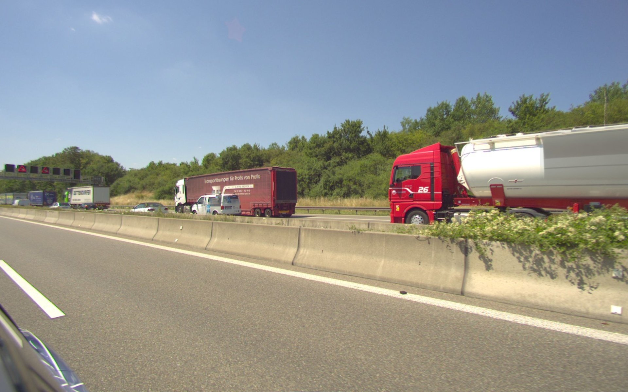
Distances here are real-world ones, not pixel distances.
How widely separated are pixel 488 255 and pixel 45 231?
20.0 m

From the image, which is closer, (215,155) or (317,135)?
(317,135)

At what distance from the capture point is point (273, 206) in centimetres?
2598

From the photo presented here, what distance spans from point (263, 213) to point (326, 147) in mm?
25267

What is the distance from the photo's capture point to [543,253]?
4367mm

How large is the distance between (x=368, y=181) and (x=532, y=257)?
1419 inches

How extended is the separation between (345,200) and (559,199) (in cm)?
2941

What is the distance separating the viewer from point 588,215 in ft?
15.3

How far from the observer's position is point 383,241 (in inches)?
231

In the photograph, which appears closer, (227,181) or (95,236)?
(95,236)

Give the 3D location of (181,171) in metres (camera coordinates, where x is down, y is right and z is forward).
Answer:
(-5.51, -31.00, 79.29)

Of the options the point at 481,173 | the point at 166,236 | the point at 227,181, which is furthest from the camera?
the point at 227,181

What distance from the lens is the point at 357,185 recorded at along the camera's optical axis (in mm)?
40244

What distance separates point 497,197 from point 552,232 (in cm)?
912

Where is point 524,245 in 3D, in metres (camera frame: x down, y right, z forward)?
(0.68, 2.97, 4.51)

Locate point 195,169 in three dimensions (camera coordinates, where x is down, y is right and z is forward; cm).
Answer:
(-595, -2788, 7970)

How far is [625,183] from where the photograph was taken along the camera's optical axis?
999 centimetres

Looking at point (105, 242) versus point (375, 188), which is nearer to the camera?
point (105, 242)

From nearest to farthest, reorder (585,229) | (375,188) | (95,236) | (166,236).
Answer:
(585,229)
(166,236)
(95,236)
(375,188)

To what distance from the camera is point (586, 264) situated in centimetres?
408

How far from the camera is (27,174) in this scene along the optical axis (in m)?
68.1

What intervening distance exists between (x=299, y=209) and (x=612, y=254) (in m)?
23.8

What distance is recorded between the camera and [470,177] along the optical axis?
1504cm
